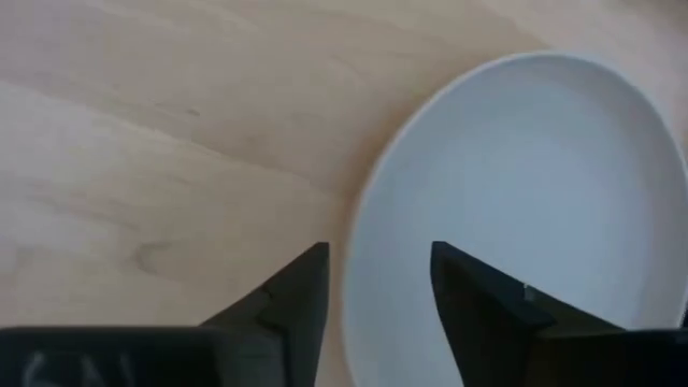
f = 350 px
(1) Give the depth of the surface at (288,37) relative to the camera.
a) 4.9 in
b) 3.3 in
Solution: a
(2) Depth estimate for the surface at (416,194), please.
a) 11.8 in
b) 5.6 in
Solution: b
(3) How far from the camera would you say the surface at (13,292) is?
a) 5.8 in
b) 4.2 in
c) 3.0 in
d) 8.2 in
Solution: b
(4) the depth at the surface at (22,98)?
a) 1.0 in
b) 8.1 in
c) 2.0 in
d) 4.0 in
Solution: d
(5) 8 in — is the surface at (36,25) closer than that to the camera?
a) Yes
b) No
Solution: a
(6) Seen from the camera, which is farther off, the surface at (278,126) or the surface at (495,173)?
a) the surface at (495,173)
b) the surface at (278,126)
Solution: a
(7) What is the Euclidean distance between the surface at (416,194) and the surface at (278,126)?
a) 1.3 in
b) 8.2 in
c) 2.4 in
d) 4.4 in
Solution: c
